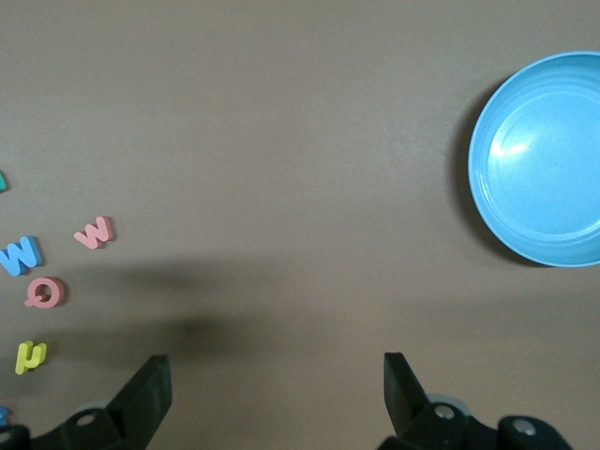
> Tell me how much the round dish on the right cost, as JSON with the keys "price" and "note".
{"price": null, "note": "The price can't be told from the photo."}
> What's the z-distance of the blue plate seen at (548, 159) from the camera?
353 mm.
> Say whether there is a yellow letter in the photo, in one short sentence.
Yes, there is a yellow letter on the left.
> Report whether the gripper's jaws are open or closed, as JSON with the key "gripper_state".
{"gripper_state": "open"}
